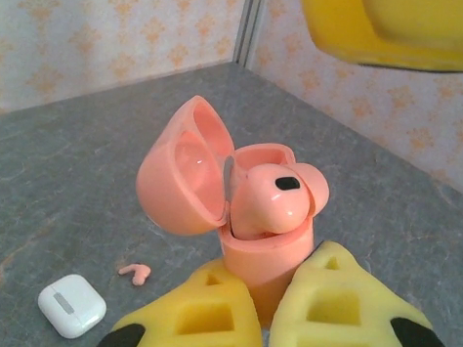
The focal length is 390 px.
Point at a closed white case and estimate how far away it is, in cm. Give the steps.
Location: (71, 305)
Edges: (54, 281), (90, 329)
Span in pixels = sqrt((90 - 54)^2 + (329 - 281)^2) = 60 px
Actual span: about 5.8 cm
Distance from the camera = focal length * actual span / span in pixels = 390 * 5.8 / 60 = 37.7 cm
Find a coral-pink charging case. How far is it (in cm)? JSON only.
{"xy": [249, 257], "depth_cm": 7.9}
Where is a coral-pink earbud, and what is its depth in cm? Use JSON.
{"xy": [273, 195], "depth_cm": 7.6}
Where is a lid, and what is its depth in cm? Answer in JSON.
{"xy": [186, 165], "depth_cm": 8.3}
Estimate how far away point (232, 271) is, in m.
0.08
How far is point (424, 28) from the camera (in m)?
0.06
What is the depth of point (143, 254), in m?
0.44
